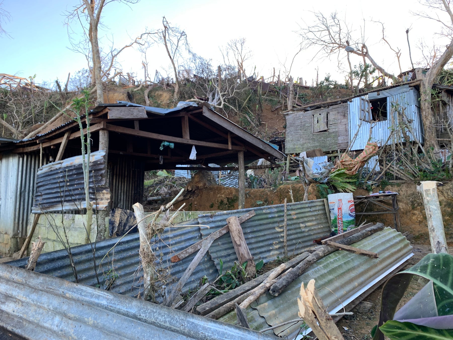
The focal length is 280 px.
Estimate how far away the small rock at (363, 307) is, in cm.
409.4
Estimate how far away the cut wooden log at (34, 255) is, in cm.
245.1
